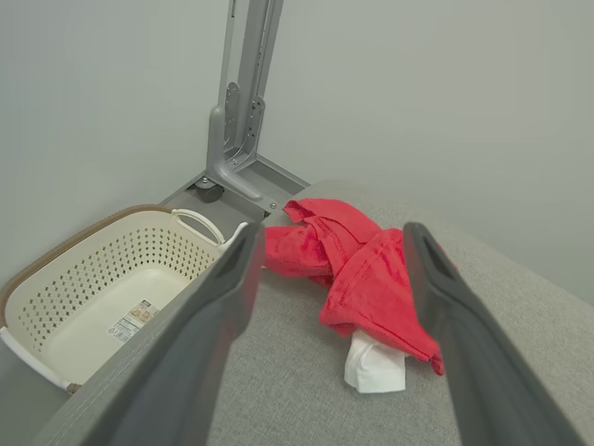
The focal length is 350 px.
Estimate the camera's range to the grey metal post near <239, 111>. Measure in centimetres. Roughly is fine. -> 89 centimetres
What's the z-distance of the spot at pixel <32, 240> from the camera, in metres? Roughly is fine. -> 0.49 metres
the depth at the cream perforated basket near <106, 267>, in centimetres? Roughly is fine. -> 59 centimetres
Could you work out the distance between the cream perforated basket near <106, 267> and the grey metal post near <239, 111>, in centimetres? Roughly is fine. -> 50 centimetres
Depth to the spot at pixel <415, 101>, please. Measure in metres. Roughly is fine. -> 0.68 metres
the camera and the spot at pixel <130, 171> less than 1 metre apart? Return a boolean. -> true
